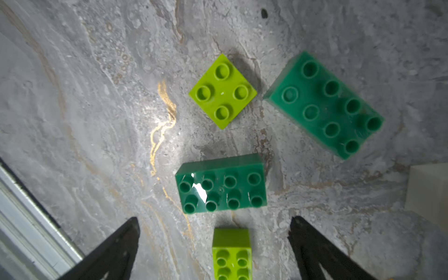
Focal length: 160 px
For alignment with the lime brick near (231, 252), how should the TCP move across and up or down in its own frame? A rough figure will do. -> Right 1cm / down 4cm.
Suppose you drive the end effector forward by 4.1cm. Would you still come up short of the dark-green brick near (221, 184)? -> No.
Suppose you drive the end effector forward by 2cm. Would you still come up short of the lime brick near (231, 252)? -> No.
